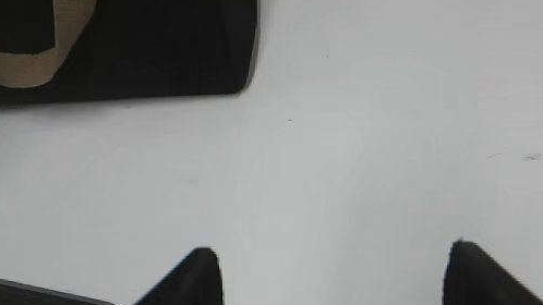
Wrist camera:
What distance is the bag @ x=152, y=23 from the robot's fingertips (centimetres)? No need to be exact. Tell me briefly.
The Euclidean distance from the gripper fingertips to the bag @ x=152, y=23 is 30 cm.
